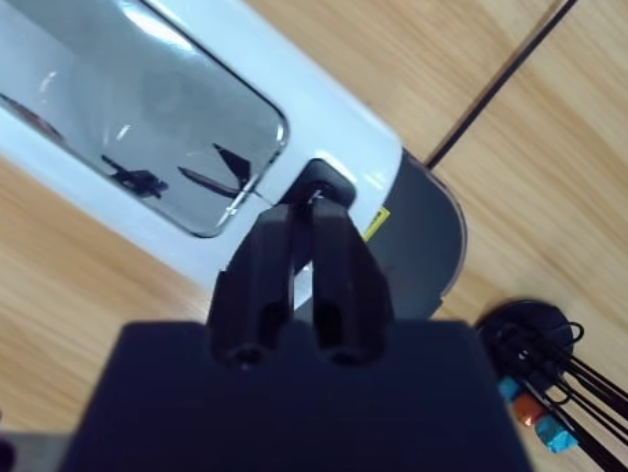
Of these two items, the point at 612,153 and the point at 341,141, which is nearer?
the point at 341,141

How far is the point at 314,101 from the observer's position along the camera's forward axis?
130 millimetres

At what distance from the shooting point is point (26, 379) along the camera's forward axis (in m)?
0.360

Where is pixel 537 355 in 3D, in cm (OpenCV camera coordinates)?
(20.6, 11.0, 38.3)

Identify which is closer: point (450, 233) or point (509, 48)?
point (450, 233)

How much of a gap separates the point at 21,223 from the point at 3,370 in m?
0.138

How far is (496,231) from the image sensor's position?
1.265 feet

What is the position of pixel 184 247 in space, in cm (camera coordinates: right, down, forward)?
(-4.3, 0.4, 13.6)

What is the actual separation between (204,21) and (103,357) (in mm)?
338

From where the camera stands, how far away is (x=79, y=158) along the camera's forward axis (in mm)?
124

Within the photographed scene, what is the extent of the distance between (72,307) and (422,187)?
318 millimetres

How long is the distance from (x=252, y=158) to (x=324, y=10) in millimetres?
250

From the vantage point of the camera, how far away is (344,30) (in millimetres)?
327

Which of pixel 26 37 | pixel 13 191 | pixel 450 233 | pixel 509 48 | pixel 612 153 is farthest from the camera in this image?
pixel 612 153

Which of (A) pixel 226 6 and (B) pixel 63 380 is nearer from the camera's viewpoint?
(A) pixel 226 6

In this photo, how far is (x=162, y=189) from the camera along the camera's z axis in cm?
12.8

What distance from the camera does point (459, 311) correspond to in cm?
40.2

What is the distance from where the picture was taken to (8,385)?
0.360 meters

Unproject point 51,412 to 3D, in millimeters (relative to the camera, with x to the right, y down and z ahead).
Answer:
(-242, 162, 371)

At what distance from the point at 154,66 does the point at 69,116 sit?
0.098ft

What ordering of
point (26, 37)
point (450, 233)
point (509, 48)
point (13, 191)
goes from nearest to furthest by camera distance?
point (26, 37) → point (450, 233) → point (13, 191) → point (509, 48)

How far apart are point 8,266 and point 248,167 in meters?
0.318

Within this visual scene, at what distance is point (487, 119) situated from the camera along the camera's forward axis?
14.12 inches
